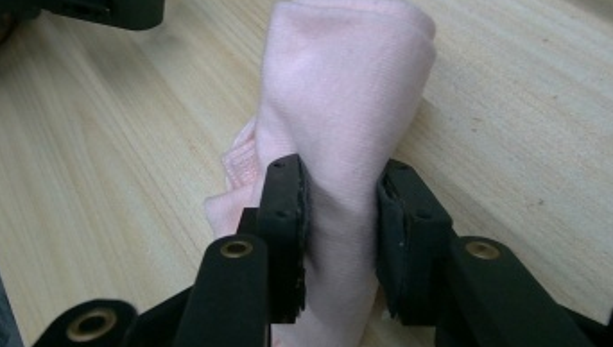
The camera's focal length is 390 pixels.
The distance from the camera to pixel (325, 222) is 8.3 centimeters.
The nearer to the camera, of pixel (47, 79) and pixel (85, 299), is pixel (85, 299).
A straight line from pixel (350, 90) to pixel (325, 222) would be 2.8 centimeters long.
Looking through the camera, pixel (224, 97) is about 14.4 centimeters away.
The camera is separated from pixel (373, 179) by 8.2 centimeters.
